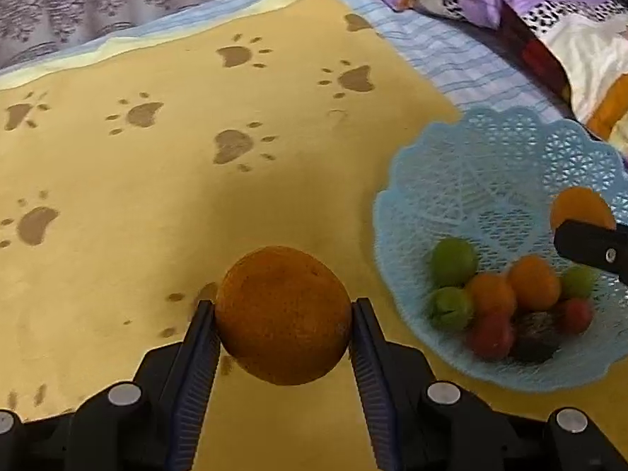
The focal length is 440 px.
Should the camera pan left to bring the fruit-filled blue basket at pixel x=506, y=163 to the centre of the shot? No
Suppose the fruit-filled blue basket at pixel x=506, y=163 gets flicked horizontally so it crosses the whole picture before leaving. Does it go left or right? Left
